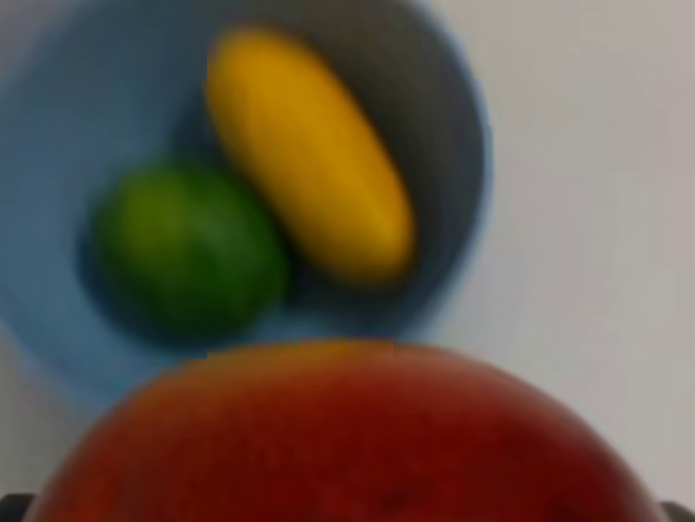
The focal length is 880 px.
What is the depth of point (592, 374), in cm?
36.3
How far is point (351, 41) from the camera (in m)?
0.38
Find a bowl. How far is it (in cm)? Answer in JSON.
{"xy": [25, 298], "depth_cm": 35.2}
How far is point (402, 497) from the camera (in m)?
0.07
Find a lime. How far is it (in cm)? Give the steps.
Position in the image: (188, 248)
Edges: (133, 173), (243, 324)
Size in pixels = √((243 − 133)² + (324 − 173)²) = 187 px
Real size ≈ 7.5 cm
Distance = focal length × real size ÷ size in pixels = 880 × 7.5 ÷ 187 = 35.3 cm
